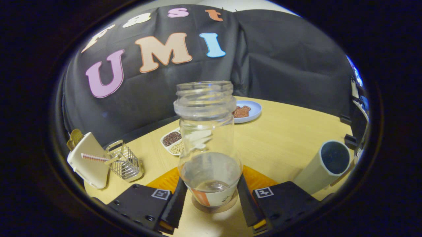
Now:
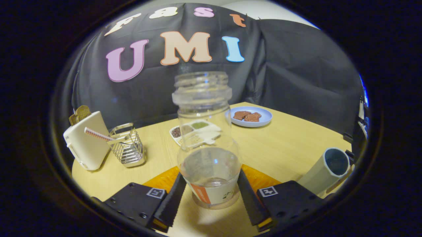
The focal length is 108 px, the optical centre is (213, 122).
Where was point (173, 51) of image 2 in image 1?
[151, 57]
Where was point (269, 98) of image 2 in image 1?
[257, 88]
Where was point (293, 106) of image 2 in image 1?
[283, 93]
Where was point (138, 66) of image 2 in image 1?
[118, 78]
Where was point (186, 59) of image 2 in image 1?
[165, 62]
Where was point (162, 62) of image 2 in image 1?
[141, 69]
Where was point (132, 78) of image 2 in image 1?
[115, 91]
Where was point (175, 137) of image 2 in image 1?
[167, 145]
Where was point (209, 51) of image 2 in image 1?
[188, 50]
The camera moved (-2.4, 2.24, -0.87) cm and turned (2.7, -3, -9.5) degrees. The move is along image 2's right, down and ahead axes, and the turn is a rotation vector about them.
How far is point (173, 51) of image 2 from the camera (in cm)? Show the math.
In image 1: (151, 57)
Lens distortion: too large to triangulate
Depth by eye ≈ 47.4 cm
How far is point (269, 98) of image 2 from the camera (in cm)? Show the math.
In image 1: (257, 88)
Lens distortion: too large to triangulate
Depth by eye ≈ 98.6 cm
